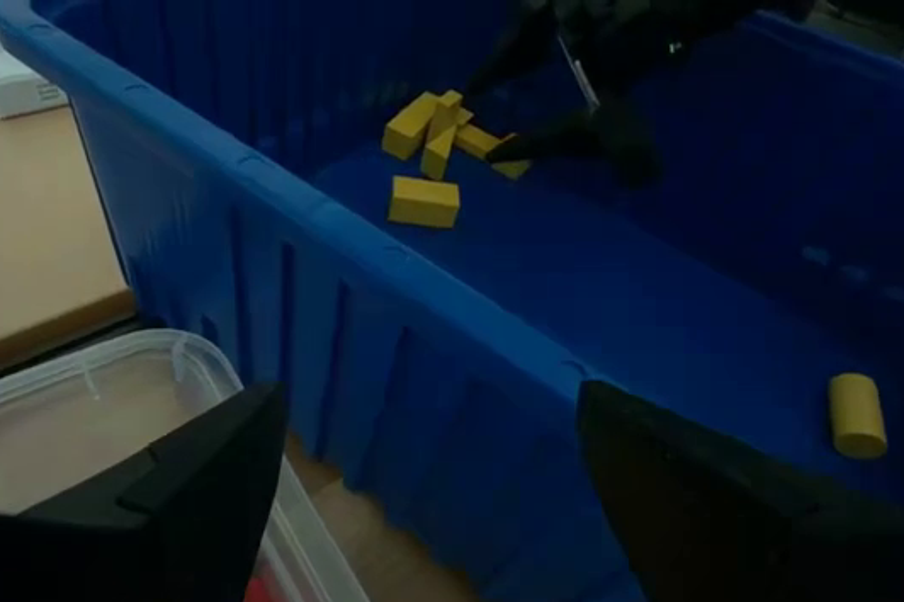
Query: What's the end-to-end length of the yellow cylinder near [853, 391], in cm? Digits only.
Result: 6.6
